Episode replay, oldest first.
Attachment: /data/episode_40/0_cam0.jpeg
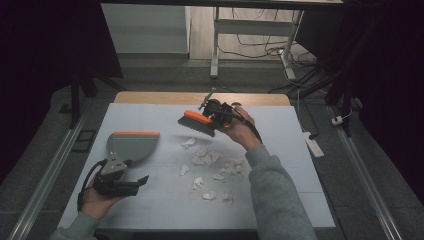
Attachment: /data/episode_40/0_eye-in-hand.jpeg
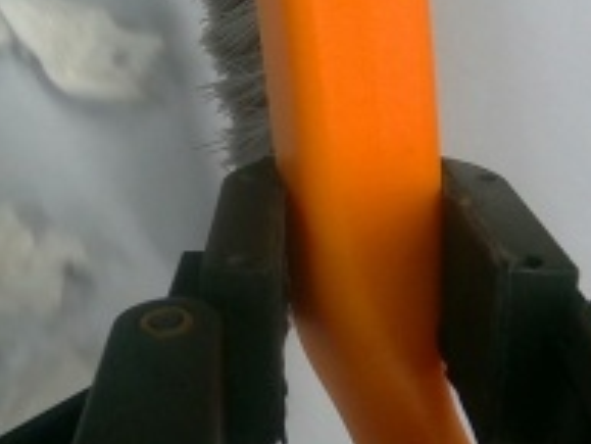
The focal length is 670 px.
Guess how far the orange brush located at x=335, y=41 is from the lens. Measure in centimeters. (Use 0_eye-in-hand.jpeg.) 8.6
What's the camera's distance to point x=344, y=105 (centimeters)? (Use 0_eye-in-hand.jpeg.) 8.8
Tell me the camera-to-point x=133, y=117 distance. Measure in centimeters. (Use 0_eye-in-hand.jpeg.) 19.1
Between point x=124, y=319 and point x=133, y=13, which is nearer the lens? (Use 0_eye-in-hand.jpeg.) point x=124, y=319
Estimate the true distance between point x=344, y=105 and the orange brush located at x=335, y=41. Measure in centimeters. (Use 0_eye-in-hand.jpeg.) 0.9
